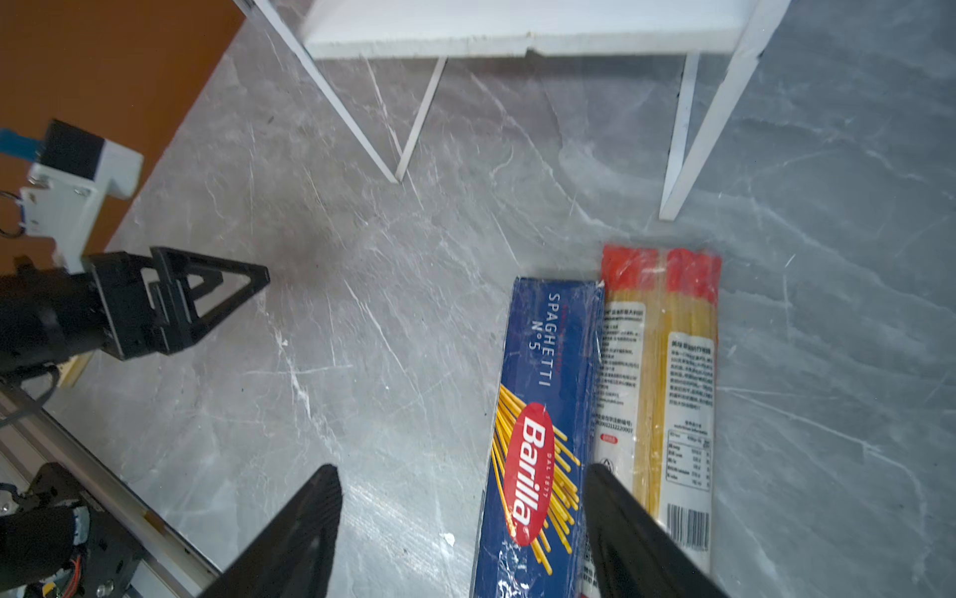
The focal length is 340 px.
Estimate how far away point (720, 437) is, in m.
0.242
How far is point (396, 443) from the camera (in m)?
0.304
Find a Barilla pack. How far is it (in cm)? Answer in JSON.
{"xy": [529, 551], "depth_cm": 21.6}
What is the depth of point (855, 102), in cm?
28.6
